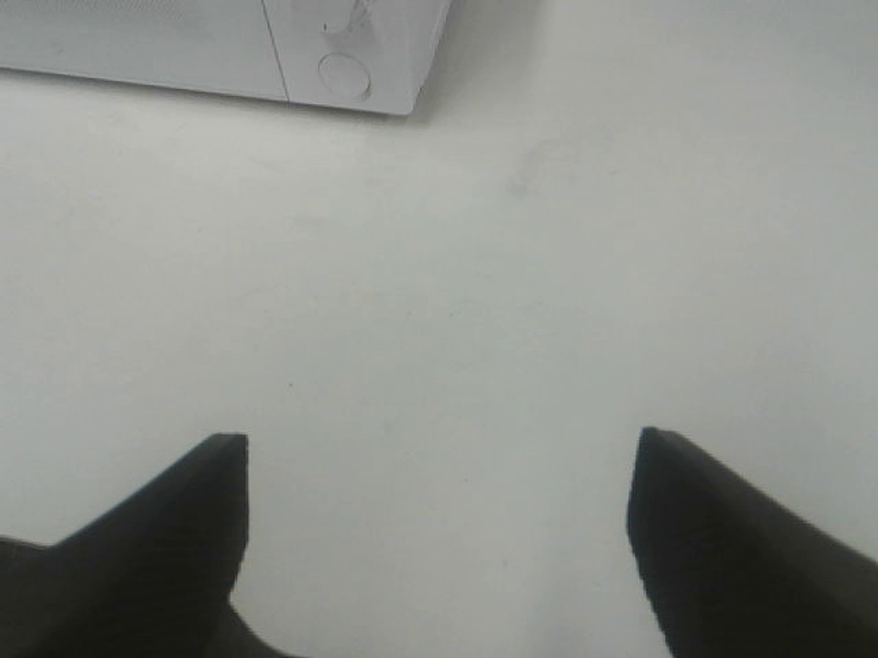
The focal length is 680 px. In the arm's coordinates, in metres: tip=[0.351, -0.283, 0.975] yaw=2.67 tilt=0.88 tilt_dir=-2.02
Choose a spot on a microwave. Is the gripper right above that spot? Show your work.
Microwave: pixel (339, 54)
Spot straight below the gripper: (442, 616)
Gap right in the picture ≈ -0.063 m
Gap up in the picture ≈ 0.335 m
Picture right, in the arm's axes = (cos(yaw), sin(yaw)) = (cos(2.67), sin(2.67)) = (-0.891, 0.454)
Picture up, in the arm's axes = (-sin(yaw), cos(yaw)) = (-0.454, -0.891)
Move = gap right × picture right + gap up × picture up = -0.063 × (-0.891, 0.454) + 0.335 × (-0.454, -0.891) = (-0.096, -0.327) m
Goal = tip + move = (0.351, -0.283) + (-0.096, -0.327) = (0.255, -0.610) m
Distance to move = √((-0.096)² + (-0.327)²) = 0.341 m
Lined up (within 0.02 m)? 0.341 ≥ 0.02, so no
